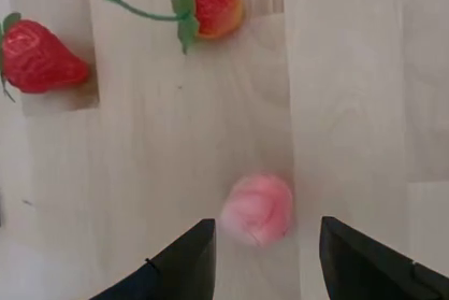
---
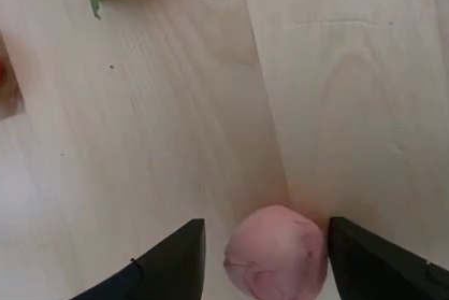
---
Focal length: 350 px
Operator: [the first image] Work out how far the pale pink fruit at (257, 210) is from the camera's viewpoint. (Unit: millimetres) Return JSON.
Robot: {"value_mm": 139}
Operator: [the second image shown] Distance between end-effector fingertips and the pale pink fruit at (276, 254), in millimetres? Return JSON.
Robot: {"value_mm": 14}
